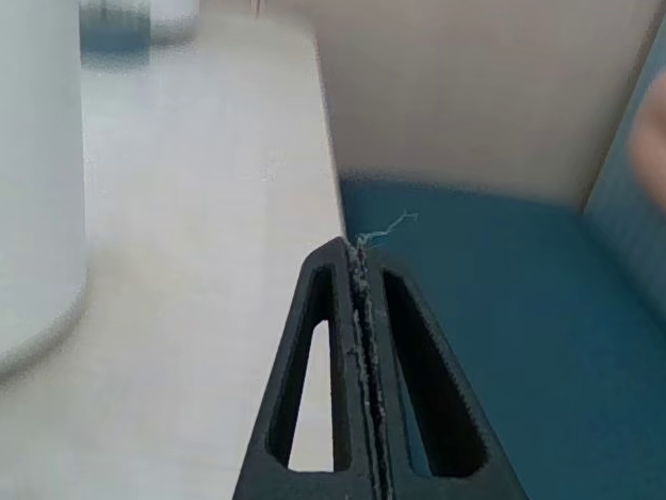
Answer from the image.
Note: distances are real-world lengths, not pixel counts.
How far do you reckon pixel (172, 479) is from pixel (228, 451)? Use a full sentence.
The straight-line distance between pixel (172, 479) and pixel (228, 451) is 3.5 centimetres.

Camera-to-pixel (199, 41) range? Use a full sentence.
From the viewpoint of this photo, pixel (199, 41) is 102.1 centimetres away.

Please estimate how far pixel (485, 220) lies from pixel (199, 41). Use a full sentence.
The real-world distance between pixel (485, 220) and pixel (199, 41) is approximately 60.6 centimetres.

From where the camera is, is pixel (460, 20) the more distant one compared to pixel (228, 451)?
yes

What's the camera's distance to pixel (172, 479)? Use a full sentence.
From the viewpoint of this photo, pixel (172, 479) is 34.6 centimetres away.

Estimate the distance from the camera to pixel (603, 106). Use a full sentence.
Pixel (603, 106) lies at roughly 144.4 centimetres from the camera.

how far pixel (603, 106) from pixel (9, 229)
Use a full sentence.
Between pixel (603, 106) and pixel (9, 229), the distance is 133.8 centimetres.

How far does pixel (9, 229) lie from the point of view of this shot? Use a full sentence.
The camera depth at pixel (9, 229) is 34.6 centimetres.

